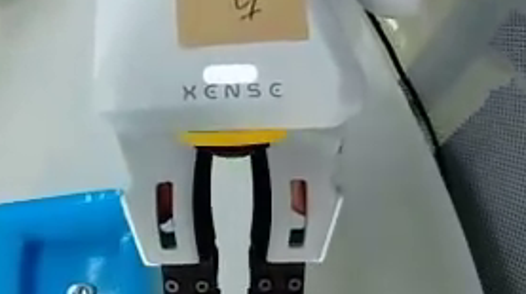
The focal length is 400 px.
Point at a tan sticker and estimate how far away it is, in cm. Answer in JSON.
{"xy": [223, 8], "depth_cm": 7.4}
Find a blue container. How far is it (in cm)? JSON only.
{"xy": [50, 245], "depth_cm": 29.2}
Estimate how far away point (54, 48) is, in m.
0.441
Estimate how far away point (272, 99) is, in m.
0.076
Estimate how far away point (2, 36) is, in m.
0.472
